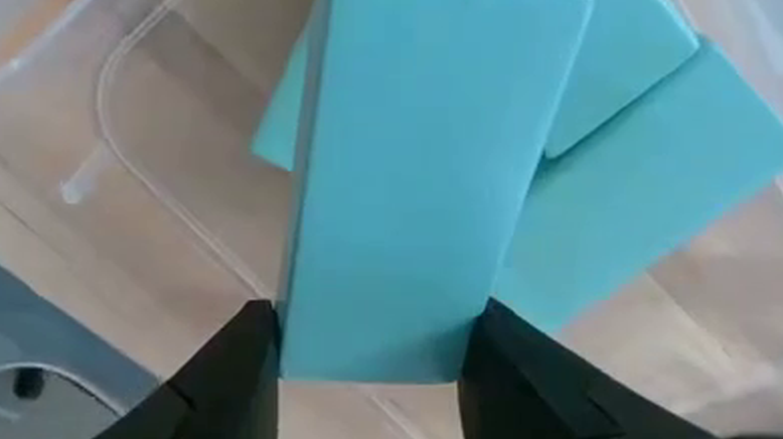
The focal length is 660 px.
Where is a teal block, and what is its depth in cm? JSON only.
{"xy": [445, 29], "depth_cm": 7.2}
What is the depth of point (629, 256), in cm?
11.7
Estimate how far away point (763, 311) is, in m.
0.171
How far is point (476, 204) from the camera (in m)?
0.083
